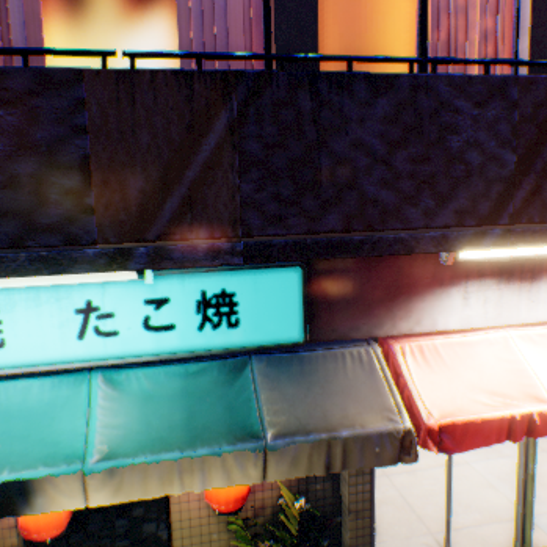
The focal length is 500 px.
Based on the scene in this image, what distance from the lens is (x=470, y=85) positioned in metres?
3.45

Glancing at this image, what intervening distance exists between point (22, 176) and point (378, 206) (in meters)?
2.26

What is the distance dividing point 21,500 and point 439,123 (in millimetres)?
3968

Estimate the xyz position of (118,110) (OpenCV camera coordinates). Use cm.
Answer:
(-94, -99, 302)

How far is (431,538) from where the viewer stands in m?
6.78

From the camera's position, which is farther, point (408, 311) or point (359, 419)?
point (408, 311)

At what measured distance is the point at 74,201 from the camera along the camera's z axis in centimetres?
305

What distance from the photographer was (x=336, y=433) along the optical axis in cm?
401

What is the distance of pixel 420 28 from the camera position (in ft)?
15.7

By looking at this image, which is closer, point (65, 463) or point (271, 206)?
point (271, 206)

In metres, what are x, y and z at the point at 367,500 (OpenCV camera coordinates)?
(1.01, 2.43, 5.41)

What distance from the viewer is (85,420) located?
393 centimetres

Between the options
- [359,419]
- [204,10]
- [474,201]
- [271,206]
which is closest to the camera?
[271,206]

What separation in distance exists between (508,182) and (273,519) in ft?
14.1

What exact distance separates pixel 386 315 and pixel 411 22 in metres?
3.01

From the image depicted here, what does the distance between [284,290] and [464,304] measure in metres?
1.85

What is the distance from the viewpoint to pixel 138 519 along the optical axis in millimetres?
7401

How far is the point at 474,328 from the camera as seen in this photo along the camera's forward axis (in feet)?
16.7

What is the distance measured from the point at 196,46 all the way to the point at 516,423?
14.4ft

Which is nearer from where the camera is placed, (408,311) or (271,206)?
(271,206)

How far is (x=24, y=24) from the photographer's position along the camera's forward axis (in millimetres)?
4327

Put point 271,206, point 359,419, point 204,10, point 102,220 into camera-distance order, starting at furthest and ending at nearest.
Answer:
1. point 204,10
2. point 359,419
3. point 271,206
4. point 102,220

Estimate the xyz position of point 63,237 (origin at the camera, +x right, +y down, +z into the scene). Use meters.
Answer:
(-1.29, -0.22, 3.07)
